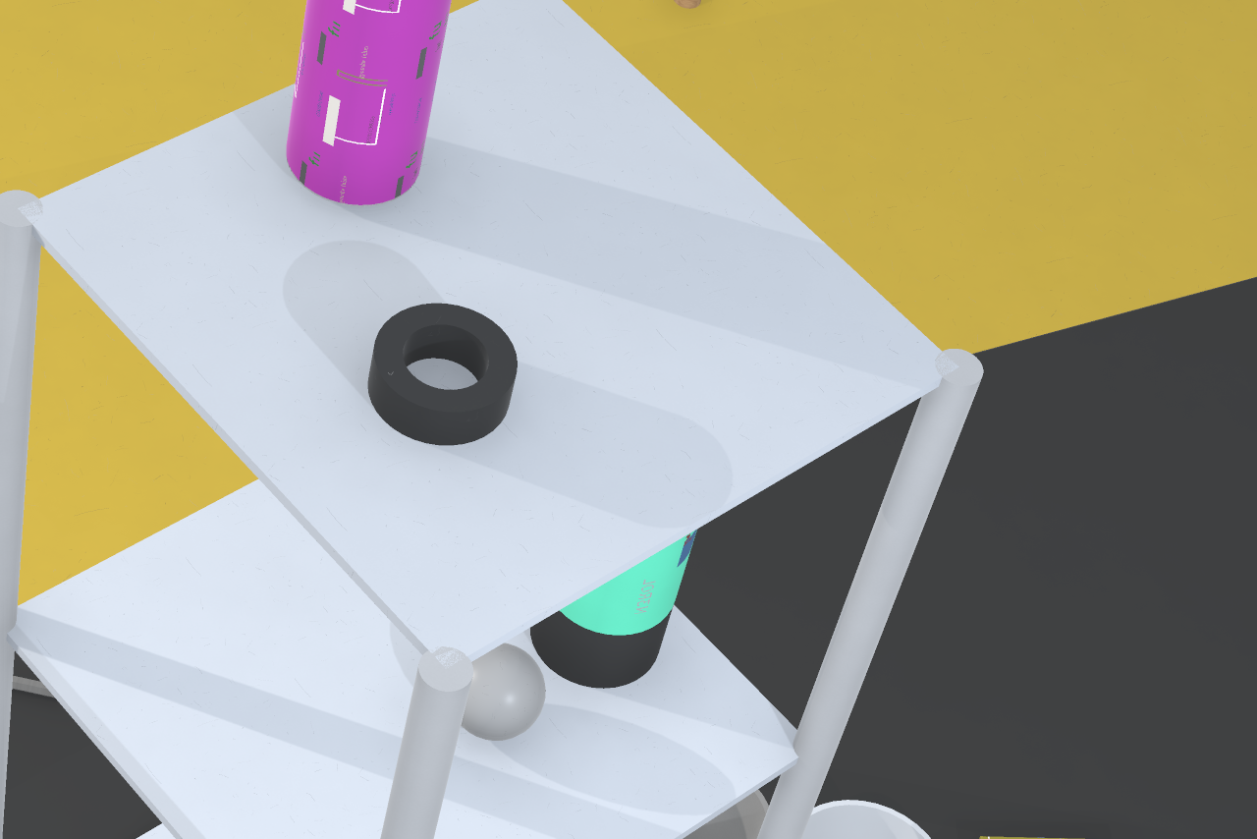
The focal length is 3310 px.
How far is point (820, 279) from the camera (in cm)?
130.8
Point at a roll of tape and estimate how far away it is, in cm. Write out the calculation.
Position in the image: (431, 404)
Endpoints: (371, 361), (513, 387)
Span in the image = √((513 - 371)² + (387 - 361)²) = 144 px
Real span ≈ 5.3 cm
Distance = focal length · real span / span in the image = 3310 · 5.3 / 144 = 121.8 cm
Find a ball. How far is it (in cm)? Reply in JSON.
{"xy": [504, 694], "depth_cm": 142.4}
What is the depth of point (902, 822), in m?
1.670
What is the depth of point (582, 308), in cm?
127.5
